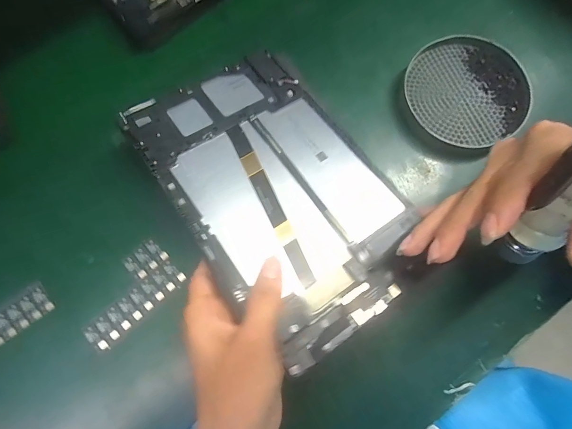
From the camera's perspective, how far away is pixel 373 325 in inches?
12.13

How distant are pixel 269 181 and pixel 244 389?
0.479 ft

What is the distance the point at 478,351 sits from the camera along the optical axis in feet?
0.974

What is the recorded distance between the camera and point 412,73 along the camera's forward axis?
1.142 feet

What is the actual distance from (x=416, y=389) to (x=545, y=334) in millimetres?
345

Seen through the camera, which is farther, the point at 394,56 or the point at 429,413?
the point at 394,56

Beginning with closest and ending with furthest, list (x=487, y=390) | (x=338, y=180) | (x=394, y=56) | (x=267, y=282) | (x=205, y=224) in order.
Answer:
(x=267, y=282) < (x=205, y=224) < (x=338, y=180) < (x=487, y=390) < (x=394, y=56)

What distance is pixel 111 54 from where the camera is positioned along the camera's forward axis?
372mm

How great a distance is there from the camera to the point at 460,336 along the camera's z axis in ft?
0.987

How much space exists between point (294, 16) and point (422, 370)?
14.25 inches

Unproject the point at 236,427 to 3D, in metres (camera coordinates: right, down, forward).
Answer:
(-0.027, 0.115, 0.191)

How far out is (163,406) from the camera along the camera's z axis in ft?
0.940

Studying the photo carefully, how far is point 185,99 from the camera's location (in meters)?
0.303

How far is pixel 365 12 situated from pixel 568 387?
398mm

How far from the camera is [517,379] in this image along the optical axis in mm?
320

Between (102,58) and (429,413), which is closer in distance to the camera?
(429,413)

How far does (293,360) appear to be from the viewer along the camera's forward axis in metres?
0.219

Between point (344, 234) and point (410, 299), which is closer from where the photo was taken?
point (344, 234)

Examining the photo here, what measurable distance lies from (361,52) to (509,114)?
0.154 m

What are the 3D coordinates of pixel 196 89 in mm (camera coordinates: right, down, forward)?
(-79, -109, 308)

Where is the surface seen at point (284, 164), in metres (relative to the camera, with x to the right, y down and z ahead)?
(-0.002, -0.040, 0.282)

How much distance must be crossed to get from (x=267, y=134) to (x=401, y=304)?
0.185 m

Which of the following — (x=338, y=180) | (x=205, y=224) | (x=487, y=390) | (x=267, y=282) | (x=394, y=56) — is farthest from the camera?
(x=394, y=56)
